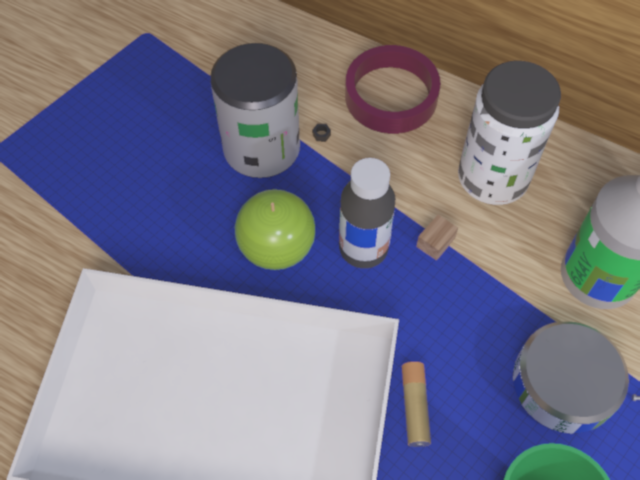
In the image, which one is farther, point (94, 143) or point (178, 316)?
point (94, 143)

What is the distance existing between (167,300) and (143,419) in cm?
10.4

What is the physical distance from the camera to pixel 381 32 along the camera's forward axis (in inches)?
49.73

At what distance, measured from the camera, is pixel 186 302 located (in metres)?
0.689

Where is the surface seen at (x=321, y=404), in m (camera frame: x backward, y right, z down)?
(-0.651, 0.001, 0.133)

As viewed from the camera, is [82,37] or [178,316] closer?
[178,316]

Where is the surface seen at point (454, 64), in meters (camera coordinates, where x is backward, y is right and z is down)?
(-1.234, 0.206, -0.269)

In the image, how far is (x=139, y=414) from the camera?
2.125 feet

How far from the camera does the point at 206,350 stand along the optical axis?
674 mm

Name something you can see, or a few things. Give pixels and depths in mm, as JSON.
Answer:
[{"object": "block", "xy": [437, 237], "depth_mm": 709}, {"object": "battery", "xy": [416, 404], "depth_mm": 635}]

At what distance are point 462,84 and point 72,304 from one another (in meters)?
0.438

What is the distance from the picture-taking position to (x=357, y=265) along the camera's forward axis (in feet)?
2.335

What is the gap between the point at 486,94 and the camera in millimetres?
648

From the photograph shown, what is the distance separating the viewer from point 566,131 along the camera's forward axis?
2.590 ft

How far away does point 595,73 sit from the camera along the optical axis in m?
1.104

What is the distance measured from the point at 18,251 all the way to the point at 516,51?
0.749 metres

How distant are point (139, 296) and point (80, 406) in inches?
4.10

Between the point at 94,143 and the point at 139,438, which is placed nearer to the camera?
the point at 139,438
